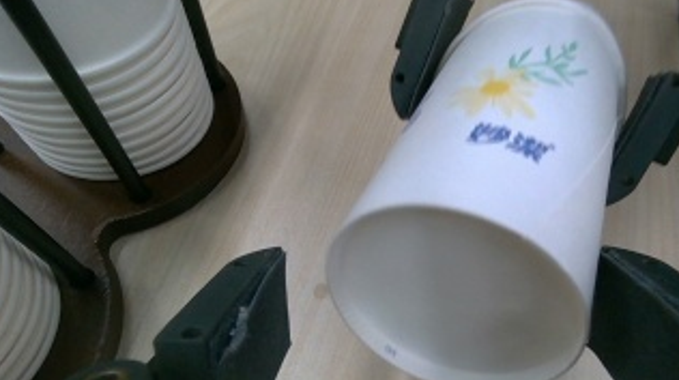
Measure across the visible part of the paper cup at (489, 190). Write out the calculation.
Actual size: about 4.6 cm
Edge pixels: (379, 172), (601, 209)
Size in pixels = sqrt((601 - 379)^2 + (209 - 172)^2) = 225 px
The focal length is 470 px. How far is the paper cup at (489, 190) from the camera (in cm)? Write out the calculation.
Distance from the camera = focal length * actual size / size in pixels = 470 * 4.6 / 225 = 9.6 cm
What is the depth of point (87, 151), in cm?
16.6
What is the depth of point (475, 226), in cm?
8.2
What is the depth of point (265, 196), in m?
0.200
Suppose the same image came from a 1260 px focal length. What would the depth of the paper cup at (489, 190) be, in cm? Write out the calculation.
Distance from the camera = focal length * actual size / size in pixels = 1260 * 4.6 / 225 = 25.8 cm
